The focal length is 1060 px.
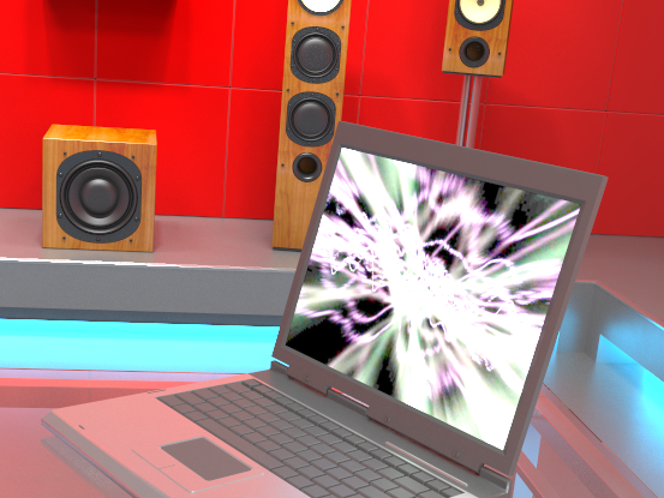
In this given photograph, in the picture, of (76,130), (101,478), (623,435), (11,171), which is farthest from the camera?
(11,171)

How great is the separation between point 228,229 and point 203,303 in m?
0.61

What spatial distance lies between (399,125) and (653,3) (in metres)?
1.10

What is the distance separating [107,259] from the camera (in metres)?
3.38

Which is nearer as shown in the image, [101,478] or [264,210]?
[101,478]

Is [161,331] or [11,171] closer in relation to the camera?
[161,331]

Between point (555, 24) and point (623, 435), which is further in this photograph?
point (555, 24)

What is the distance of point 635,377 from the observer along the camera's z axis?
3.45m

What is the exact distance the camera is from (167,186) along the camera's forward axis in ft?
13.4

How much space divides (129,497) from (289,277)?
2571mm

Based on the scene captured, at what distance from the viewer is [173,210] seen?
4116 mm

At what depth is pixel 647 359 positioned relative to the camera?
322 cm

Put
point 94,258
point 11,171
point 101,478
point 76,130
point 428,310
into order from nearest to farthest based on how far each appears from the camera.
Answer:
point 101,478
point 428,310
point 94,258
point 76,130
point 11,171

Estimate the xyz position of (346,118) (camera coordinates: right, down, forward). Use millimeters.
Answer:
(54, -502, 4145)

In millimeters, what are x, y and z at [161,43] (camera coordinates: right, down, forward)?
(-630, -755, 3966)

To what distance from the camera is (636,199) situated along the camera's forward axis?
4.43 meters

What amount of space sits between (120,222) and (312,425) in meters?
2.58

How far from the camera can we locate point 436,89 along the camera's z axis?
418 cm

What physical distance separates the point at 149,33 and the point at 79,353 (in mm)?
1325

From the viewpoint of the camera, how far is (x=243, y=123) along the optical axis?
408cm

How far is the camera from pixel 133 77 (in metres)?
3.98

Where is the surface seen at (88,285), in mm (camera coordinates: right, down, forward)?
(-767, 113, 3329)

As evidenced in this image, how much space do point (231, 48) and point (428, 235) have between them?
3125 millimetres
